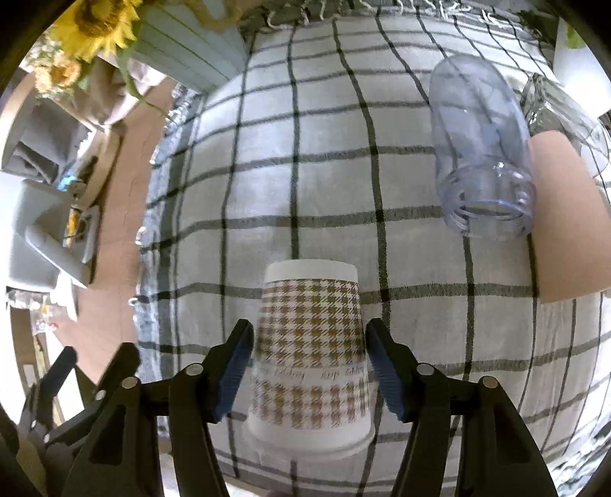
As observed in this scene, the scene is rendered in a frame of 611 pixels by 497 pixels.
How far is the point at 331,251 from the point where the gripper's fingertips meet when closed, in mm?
54

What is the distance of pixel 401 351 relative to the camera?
3.29 inches

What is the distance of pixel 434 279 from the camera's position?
0.449ft

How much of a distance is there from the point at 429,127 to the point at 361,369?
182mm

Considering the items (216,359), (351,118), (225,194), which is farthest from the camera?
(225,194)

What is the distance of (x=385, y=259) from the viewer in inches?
5.80

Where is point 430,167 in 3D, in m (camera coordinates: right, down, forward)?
(0.089, -0.070, 0.146)

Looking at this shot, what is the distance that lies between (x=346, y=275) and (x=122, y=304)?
11.04 inches

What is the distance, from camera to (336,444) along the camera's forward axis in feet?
0.253

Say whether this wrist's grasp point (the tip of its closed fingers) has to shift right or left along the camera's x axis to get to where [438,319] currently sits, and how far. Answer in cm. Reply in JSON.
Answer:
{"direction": "right", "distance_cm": 8.3}

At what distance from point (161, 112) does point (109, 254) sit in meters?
0.238

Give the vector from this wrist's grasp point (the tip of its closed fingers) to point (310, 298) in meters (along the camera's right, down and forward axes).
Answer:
(0.000, -0.021, -0.025)

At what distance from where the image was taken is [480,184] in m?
0.088

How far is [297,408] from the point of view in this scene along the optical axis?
0.274 ft

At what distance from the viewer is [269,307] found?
0.358 ft

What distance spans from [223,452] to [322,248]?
21.1 centimetres

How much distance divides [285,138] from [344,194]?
0.076 meters

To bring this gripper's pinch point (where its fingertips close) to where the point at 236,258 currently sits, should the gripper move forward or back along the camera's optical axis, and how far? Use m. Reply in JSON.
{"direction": "forward", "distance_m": 0.048}

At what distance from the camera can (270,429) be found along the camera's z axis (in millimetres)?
82

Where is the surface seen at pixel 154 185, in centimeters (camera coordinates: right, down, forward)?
(-18.5, -9.2, 22.6)

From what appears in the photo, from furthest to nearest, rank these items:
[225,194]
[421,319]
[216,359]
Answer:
[225,194]
[421,319]
[216,359]

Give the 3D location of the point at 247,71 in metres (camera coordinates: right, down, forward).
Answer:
(-0.078, -0.241, 0.217)

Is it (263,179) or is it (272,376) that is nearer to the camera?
(272,376)

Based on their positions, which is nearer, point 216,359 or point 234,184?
point 216,359

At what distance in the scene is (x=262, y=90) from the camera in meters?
0.201

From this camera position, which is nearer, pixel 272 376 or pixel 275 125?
pixel 272 376

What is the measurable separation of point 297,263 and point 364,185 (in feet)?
0.275
